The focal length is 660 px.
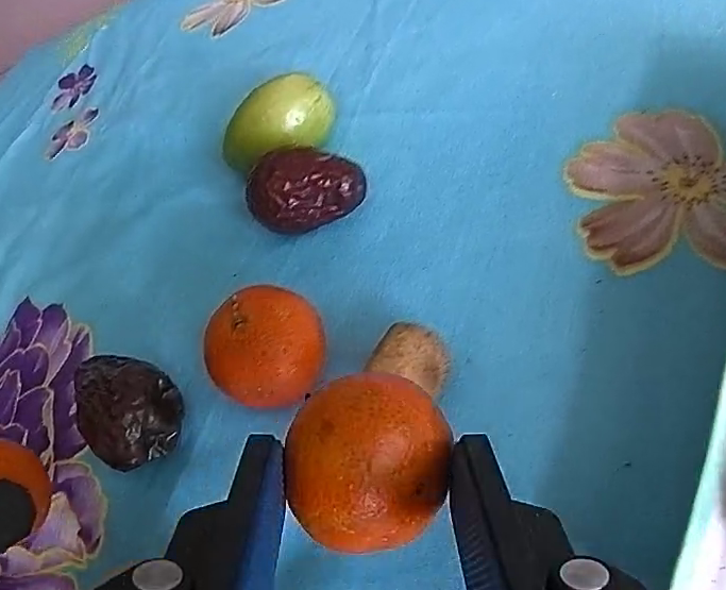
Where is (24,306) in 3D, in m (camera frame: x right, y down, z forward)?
(-0.168, 0.006, 0.293)

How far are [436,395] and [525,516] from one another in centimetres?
8.4

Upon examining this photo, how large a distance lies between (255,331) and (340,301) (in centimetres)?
3.8

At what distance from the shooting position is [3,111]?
17.74 inches

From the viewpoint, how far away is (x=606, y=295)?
182 mm

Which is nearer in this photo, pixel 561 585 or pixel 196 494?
pixel 561 585

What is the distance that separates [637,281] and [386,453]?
0.344ft

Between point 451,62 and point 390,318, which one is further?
point 451,62

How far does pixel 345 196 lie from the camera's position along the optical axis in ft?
0.760

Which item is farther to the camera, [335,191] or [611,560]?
[335,191]

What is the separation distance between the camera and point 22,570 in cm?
20.6

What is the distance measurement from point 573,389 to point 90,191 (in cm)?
27.0

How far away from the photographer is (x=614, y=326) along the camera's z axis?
174 mm

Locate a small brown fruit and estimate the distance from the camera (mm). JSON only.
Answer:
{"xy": [409, 354], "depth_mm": 174}

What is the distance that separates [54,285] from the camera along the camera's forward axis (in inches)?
11.48

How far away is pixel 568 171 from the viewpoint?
0.213m

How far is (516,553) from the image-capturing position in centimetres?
8.5

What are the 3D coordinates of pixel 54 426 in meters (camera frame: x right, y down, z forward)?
(-0.123, 0.053, 0.237)
